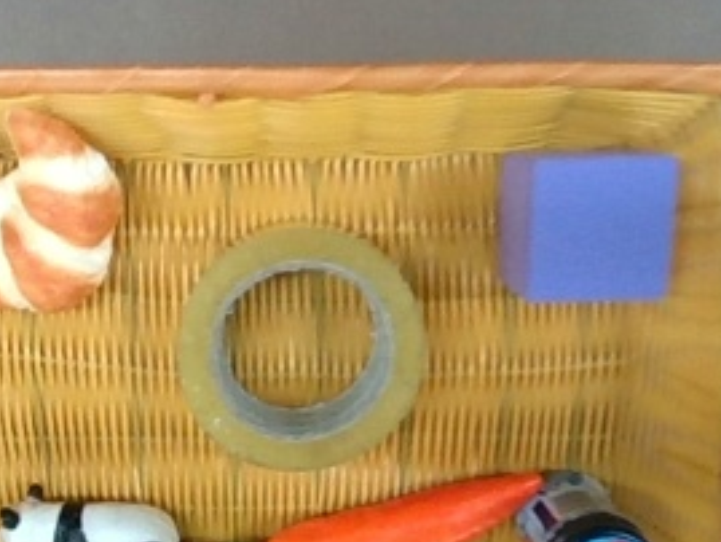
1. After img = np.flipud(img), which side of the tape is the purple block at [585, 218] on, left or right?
right
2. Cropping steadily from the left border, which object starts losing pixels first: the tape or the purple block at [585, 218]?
the tape
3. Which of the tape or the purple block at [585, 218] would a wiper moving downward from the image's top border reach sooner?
the purple block
